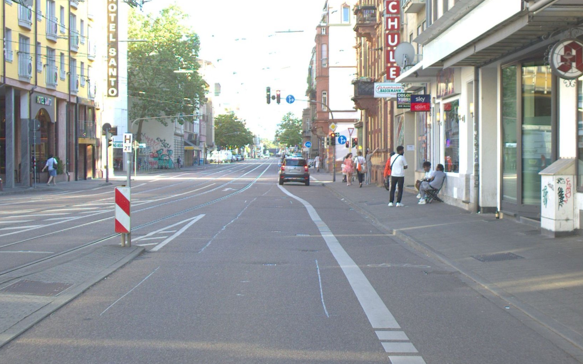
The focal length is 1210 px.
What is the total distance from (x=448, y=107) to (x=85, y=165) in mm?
41421

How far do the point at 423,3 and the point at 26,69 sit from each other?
24175 mm

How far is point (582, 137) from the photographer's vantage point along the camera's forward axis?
20.7 meters

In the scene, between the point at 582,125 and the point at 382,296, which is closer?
the point at 382,296

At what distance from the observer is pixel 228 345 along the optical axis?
32.0ft

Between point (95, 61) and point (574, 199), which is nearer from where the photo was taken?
point (574, 199)

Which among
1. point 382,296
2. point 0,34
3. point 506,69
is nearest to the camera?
point 382,296

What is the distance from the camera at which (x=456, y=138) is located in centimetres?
3726

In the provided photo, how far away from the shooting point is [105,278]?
48.2ft

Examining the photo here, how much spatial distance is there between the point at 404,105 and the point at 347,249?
34051mm

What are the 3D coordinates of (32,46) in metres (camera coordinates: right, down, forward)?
(-13.02, -6.75, 61.00)

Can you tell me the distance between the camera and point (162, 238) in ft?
75.2

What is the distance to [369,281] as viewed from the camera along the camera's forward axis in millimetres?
14938

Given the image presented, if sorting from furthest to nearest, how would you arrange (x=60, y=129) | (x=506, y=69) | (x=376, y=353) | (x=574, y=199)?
(x=60, y=129) → (x=506, y=69) → (x=574, y=199) → (x=376, y=353)

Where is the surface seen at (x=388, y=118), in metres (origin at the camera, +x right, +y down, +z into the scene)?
(5.11, -3.34, 63.74)

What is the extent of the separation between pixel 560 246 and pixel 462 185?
16.5 metres

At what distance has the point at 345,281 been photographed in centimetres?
1498

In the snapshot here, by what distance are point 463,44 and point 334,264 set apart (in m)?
9.59

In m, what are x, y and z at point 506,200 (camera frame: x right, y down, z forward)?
(5.38, 0.47, 30.30)

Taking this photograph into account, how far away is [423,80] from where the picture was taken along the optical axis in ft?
132

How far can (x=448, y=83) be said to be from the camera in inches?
1471

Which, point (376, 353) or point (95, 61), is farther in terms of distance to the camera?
point (95, 61)

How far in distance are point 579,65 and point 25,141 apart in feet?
148
